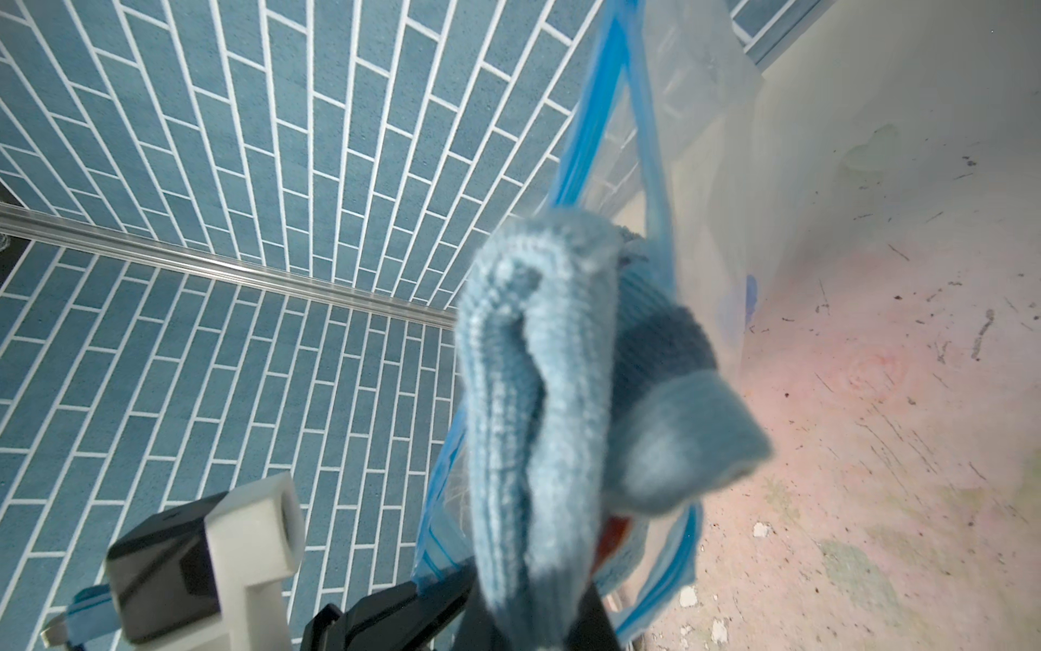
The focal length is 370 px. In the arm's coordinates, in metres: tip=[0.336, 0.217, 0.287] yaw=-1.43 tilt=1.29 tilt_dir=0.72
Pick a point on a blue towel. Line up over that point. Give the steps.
Blue towel: at (535, 394)
Going straight down, the gripper lands at: (960, 544)
Offset right in the image ≈ 0.039 m, after correcting for the viewing angle (in raw pixels, the point is left of the landing spot)
Offset up in the image ≈ 0.024 m
Image right, in the arm's axes = (cos(yaw), sin(yaw)) = (cos(-1.43), sin(-1.43)) = (0.140, -0.990)
Image up, in the arm's axes = (-sin(yaw), cos(yaw)) = (0.990, 0.140)
Move = offset right * image right + offset up * image up = 0.039 * (0.140, -0.990) + 0.024 * (0.990, 0.140) = (0.029, -0.035) m
Goal = tip + move = (0.336, 0.217) + (0.029, -0.035) = (0.365, 0.182) m
Distance to move = sqrt(0.029^2 + (-0.035)^2) = 0.045 m
Lined up before the move (within 0.02 m)? 0.045 >= 0.02, so no
